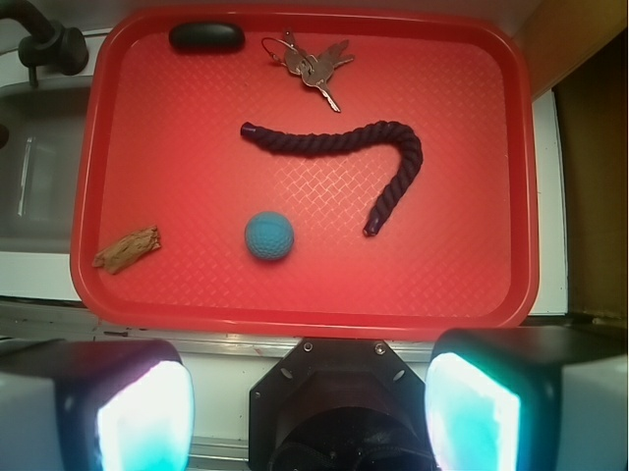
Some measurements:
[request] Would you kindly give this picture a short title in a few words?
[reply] Assorted items on a red tray
[request] I'd like the distance from the camera to pixel 67,287. Tell me briefly.
[reply] It's 0.307 metres away.
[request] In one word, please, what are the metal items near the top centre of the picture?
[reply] Keys
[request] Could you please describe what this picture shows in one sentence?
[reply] A red tray beside a sink holds a bunch of keys, a dark twisted rope, a blue dimpled ball, a smooth black object and a crumpled brown piece, with a gripper at the bottom of the view.
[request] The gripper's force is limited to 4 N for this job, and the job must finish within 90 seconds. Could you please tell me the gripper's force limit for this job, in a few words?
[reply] 4 N
